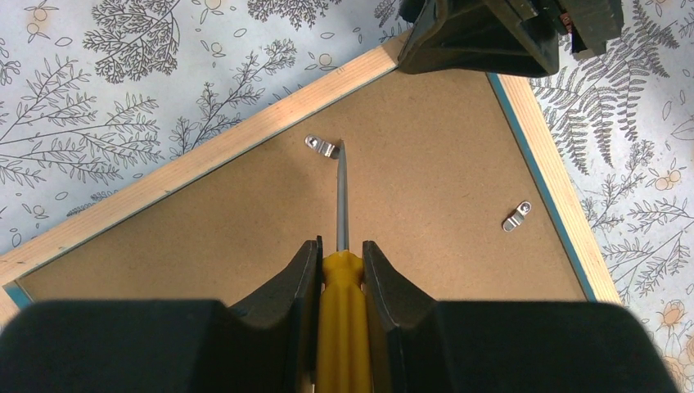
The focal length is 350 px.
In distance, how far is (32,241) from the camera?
0.198m

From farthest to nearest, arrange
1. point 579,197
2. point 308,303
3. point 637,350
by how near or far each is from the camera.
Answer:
point 579,197 > point 308,303 > point 637,350

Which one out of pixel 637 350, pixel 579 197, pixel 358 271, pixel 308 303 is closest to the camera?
pixel 637 350

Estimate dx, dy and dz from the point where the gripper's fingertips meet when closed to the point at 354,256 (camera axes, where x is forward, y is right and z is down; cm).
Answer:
(-3.0, 0.4, 0.0)

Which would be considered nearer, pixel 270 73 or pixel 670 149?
pixel 270 73

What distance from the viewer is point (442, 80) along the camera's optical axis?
21.0 cm

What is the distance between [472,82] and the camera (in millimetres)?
212

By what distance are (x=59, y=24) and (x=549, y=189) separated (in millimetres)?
303

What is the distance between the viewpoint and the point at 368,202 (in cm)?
21.7

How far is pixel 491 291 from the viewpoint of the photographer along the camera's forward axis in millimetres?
224

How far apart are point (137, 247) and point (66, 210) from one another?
0.050 metres

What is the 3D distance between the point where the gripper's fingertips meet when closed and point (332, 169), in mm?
74

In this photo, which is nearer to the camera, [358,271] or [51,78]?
[358,271]

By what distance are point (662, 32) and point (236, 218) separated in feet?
0.973

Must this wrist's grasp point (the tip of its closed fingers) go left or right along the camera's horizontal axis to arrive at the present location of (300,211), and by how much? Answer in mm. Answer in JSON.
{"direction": "left", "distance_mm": 27}

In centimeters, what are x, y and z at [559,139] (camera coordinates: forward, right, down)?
(23.1, 13.9, -4.0)

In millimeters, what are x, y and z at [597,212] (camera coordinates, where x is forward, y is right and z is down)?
(241, 172, 8)

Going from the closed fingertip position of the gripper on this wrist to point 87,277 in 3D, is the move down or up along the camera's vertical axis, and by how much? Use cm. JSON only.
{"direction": "down", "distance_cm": 2.9}

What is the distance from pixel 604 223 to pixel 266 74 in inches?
9.74

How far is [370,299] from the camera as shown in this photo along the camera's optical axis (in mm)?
83

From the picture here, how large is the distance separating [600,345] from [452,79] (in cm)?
20.2

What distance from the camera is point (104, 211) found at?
7.84 inches

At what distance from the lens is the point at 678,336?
0.261m

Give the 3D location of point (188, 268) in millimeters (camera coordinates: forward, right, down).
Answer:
(216, -99, 42)

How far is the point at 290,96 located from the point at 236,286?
12.1 cm

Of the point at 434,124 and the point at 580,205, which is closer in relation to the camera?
the point at 434,124

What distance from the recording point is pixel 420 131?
0.214m
